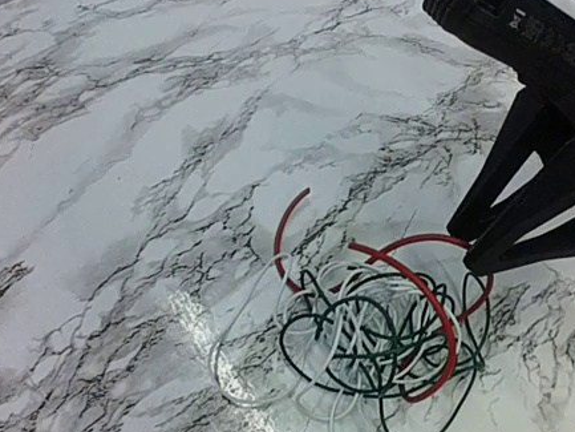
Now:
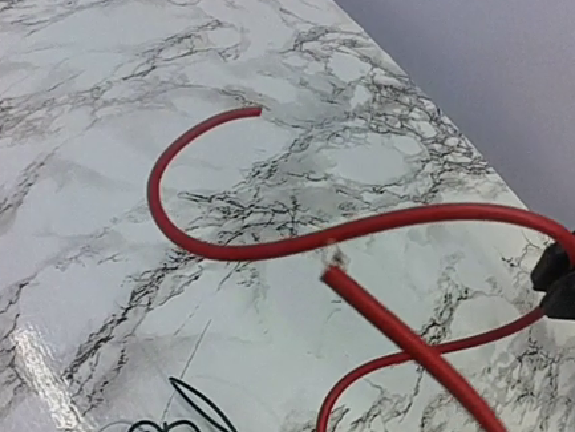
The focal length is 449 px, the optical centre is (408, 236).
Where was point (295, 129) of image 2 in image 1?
[467, 67]
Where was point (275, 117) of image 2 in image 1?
[449, 58]
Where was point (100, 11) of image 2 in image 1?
out of view
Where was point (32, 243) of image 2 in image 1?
[260, 155]
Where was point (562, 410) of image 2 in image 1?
out of view
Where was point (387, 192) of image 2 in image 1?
hidden
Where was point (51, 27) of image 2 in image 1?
out of view
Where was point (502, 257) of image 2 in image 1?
out of view
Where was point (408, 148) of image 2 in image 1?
hidden
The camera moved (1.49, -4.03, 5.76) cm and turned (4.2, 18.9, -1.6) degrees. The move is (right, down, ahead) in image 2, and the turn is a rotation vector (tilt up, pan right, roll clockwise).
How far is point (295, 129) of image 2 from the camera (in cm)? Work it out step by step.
Same point in image 1: (467, 67)
Lens distortion: too large to triangulate
Depth by eye: about 32.4 cm
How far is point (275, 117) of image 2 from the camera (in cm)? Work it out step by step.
Same point in image 1: (449, 58)
Lens distortion: too large to triangulate
Depth by eye: about 32.0 cm
